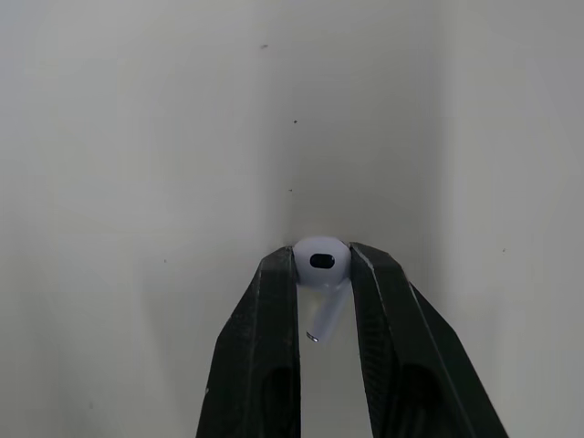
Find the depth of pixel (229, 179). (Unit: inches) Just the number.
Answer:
3.8
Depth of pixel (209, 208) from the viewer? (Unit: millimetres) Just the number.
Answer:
98
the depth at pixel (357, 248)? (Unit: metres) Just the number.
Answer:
0.091
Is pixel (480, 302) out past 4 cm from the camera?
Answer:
yes
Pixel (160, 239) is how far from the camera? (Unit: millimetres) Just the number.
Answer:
100
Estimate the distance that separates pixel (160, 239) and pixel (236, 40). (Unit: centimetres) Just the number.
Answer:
5.6
